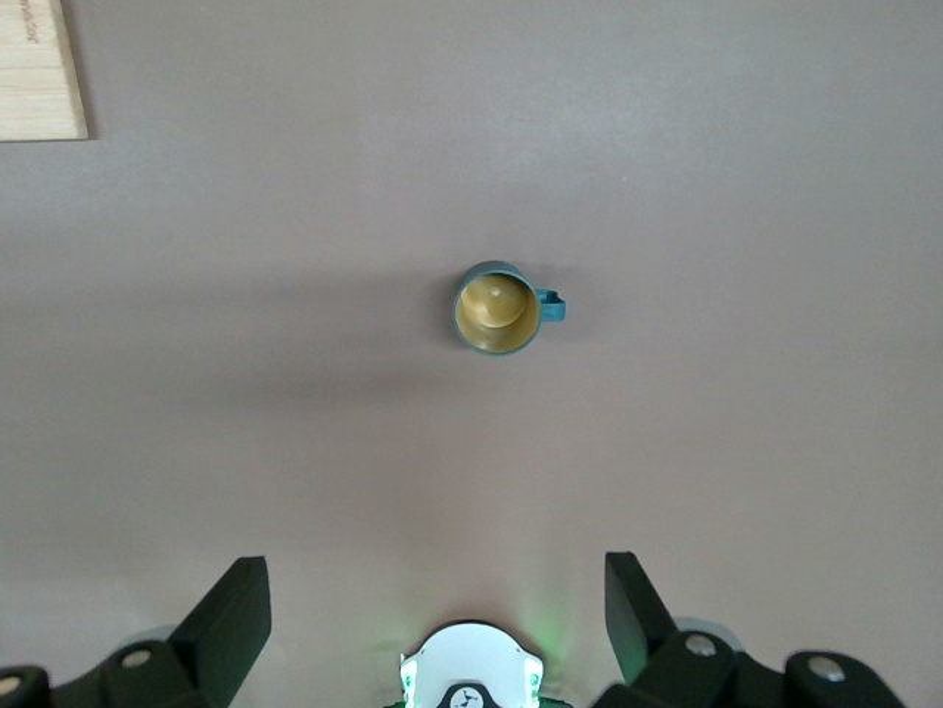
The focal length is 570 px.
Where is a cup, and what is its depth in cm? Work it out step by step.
Pixel: (498, 310)
Opposite edges: (480, 351), (526, 277)
Apparent size = √((526 - 480)² + (351 - 277)²) = 87 px
Actual size ≈ 9.2 cm
Distance from the camera = focal length · actual size / apparent size = 570 · 9.2 / 87 = 60.3 cm
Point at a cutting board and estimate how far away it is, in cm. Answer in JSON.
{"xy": [40, 102], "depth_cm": 55.8}
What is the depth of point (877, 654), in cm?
74.6
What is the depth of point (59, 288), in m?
0.620
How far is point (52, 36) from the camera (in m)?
0.542
